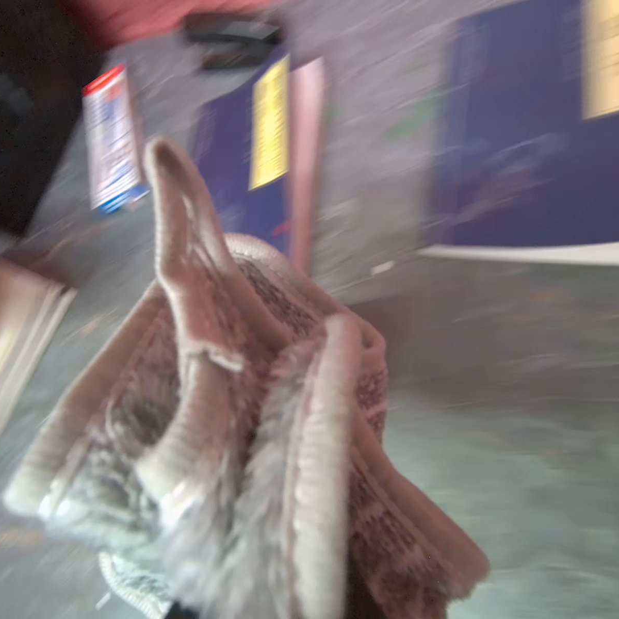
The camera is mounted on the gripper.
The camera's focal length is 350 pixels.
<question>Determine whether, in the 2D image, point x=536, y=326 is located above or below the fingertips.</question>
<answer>In the 2D image, point x=536, y=326 is above the fingertips.</answer>
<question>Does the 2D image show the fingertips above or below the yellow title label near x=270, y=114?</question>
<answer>In the 2D image, the fingertips are below the yellow title label near x=270, y=114.</answer>
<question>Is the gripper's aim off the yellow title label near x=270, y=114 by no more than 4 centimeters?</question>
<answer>No.</answer>
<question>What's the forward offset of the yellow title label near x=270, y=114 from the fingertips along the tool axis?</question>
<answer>About 28.0 centimeters along the axis.</answer>
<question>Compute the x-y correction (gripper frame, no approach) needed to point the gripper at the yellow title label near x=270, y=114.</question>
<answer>The gripper should go 0.8 centimeters left and 9.1 centimeters up.</answer>
